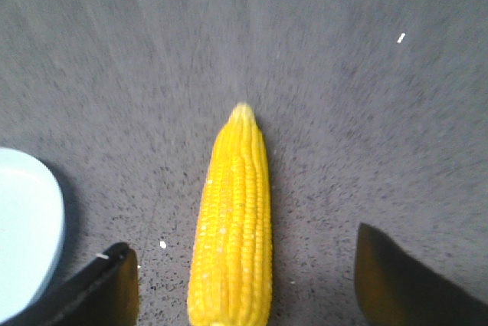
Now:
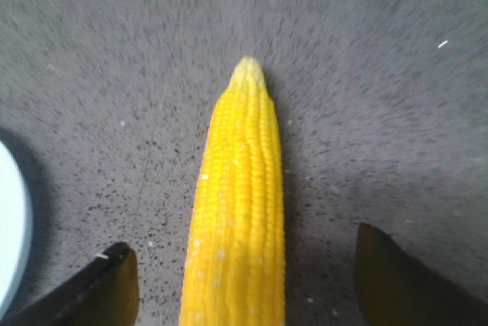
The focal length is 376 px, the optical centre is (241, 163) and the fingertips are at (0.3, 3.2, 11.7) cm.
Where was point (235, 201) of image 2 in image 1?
[233, 195]
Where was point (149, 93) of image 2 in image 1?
[164, 133]
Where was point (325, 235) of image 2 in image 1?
[303, 232]
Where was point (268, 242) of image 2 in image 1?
[258, 225]
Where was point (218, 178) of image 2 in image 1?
[220, 180]
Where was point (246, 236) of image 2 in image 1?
[241, 219]
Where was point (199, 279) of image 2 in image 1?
[206, 250]
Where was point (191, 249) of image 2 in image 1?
[199, 232]
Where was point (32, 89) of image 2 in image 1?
[69, 131]
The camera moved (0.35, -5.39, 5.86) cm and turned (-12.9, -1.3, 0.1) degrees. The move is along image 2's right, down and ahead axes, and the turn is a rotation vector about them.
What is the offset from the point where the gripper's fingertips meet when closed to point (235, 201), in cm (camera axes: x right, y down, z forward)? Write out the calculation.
In image 1: (233, 195)
Lens distortion: small
With the camera's turn undone = (233, 195) rotated by (12.9, 1.3, -0.1) degrees = (242, 110)
Disparity in y = 110 - 201 = -91 px
Pixels from centre = 110 - 163 = -53 px
Depth = (focal length × move down - pixels from centre × move ahead) / disparity = (376 × (-5.39) - (-53) × 5.86) / (-91) = (-2026.64 - (-310.58)) / (-91) = -1716.06 / (-91) = 18.9 cm
Right of the camera = (x - centre x) × depth / focal length = (235 - 241) × 18.9 / 376 = -0.3 cm
Down from the camera = (y - centre y) × depth / focal length = (201 - 163) × 18.9 / 376 = 1.9 cm
Offset = (right, down, depth) - fingertips = (-0.3, 1.9, 18.9) - (0.3, 3.2, 11.7) = (-0.6, -1.3, 7.2) cm
Is that point where the fingertips would close? no
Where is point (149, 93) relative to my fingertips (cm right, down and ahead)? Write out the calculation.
In image 1: (164, 133)
Lens distortion: small
With the camera's turn undone = (164, 133) rotated by (12.9, 1.3, -0.1) degrees = (170, 45)
Disparity in y = 45 - 93 = -48 px
Pixels from centre = 45 - 163 = -118 px
Depth = (focal length × move down - pixels from centre × move ahead) / disparity = (376 × (-5.39) - (-118) × 5.86) / (-48) = (-2026.64 - (-691.48)) / (-48) = -1335.16 / (-48) = 27.8 cm
Right of the camera ≈ -6.7 cm
Down from the camera ≈ -5.1 cm
Offset = (right, down, depth) - fingertips = (-6.7, -5.1, 27.8) - (0.3, 3.2, 11.7) = (-7.0, -8.3, 16.1) cm
Is that point where the fingertips would close? no
